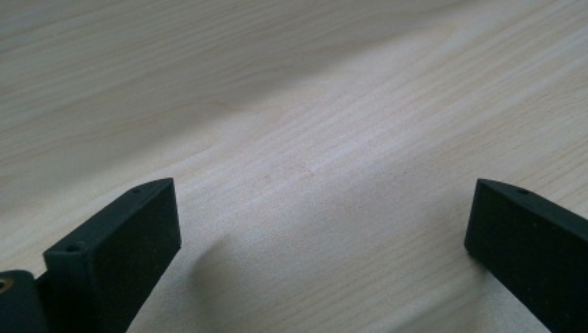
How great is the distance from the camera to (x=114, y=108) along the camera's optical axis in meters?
0.18

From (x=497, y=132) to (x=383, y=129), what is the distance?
2.22 inches

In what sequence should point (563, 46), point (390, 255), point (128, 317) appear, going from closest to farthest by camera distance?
point (128, 317)
point (390, 255)
point (563, 46)

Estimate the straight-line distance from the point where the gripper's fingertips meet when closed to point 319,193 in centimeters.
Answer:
2.8

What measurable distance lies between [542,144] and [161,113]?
20.2cm

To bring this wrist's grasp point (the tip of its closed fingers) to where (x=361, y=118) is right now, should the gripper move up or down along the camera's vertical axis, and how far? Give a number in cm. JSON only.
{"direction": "up", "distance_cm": 3.3}

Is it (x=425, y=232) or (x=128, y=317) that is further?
(x=425, y=232)

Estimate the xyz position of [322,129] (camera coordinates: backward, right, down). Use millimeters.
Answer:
(-160, 15, -20)

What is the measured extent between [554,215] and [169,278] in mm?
132

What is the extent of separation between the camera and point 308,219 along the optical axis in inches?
5.30

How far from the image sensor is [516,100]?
158mm

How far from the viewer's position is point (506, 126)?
15.2 cm

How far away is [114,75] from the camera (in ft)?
0.65

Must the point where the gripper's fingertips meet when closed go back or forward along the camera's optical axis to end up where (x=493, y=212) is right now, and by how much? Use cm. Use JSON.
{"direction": "back", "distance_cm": 2.8}

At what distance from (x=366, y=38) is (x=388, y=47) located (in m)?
0.02

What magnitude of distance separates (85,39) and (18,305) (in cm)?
23.7

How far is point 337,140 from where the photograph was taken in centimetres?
15.5

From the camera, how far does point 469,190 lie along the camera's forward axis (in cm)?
13.6

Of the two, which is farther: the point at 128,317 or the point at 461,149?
the point at 461,149

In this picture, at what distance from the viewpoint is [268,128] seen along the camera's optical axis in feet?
0.54

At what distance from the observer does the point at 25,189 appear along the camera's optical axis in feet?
0.51

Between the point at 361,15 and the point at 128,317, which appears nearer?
the point at 128,317

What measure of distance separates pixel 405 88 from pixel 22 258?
0.21 m

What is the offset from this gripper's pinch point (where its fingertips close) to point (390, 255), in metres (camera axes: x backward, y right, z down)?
(-0.010, 0.030, 0.029)

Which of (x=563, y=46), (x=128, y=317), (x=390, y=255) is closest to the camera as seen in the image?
(x=128, y=317)

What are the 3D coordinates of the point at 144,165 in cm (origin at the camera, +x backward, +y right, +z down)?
(-15.8, -7.8, -0.1)

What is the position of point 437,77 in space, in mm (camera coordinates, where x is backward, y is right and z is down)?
(-171, 82, -51)
